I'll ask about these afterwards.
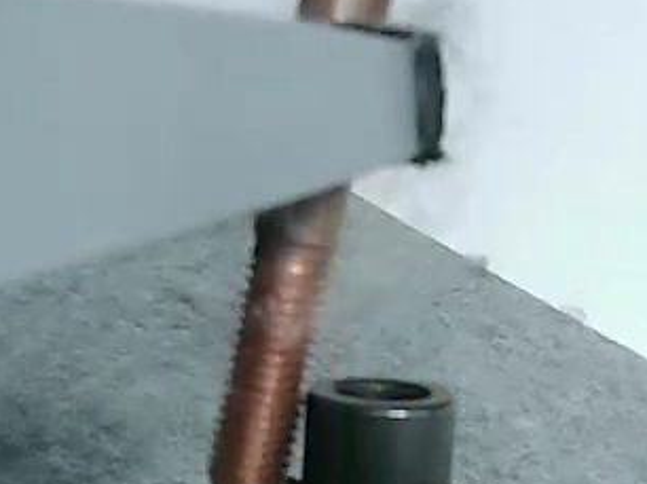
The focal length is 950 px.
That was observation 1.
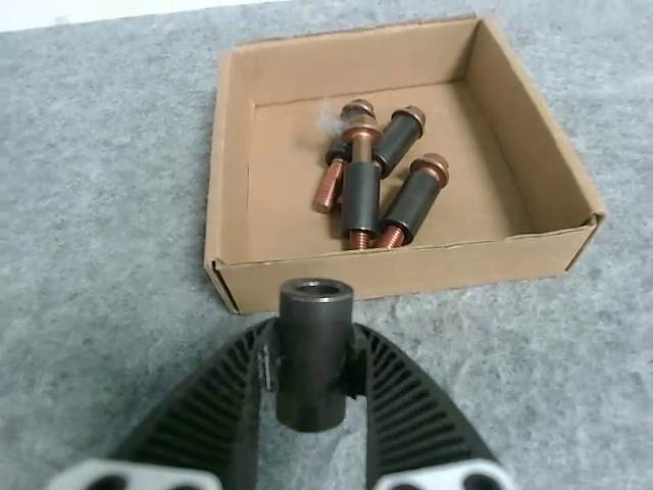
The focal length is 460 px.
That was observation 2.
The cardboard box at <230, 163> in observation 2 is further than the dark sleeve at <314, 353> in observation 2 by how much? Along the optical axis, the cardboard box at <230, 163> in observation 2 lies beyond the dark sleeve at <314, 353> in observation 2 by 10cm.
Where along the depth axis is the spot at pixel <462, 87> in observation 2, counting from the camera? The depth of the spot at pixel <462, 87> in observation 2 is 30cm.
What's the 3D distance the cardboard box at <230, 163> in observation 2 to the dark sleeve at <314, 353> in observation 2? A straight line from the cardboard box at <230, 163> in observation 2 to the dark sleeve at <314, 353> in observation 2 would be 13cm long.
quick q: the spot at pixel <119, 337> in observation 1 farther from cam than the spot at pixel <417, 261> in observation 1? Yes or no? no
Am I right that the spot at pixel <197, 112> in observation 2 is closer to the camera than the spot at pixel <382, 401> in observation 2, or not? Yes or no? no
